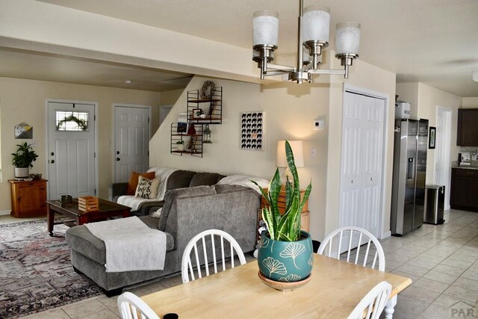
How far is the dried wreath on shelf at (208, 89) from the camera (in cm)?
587.5
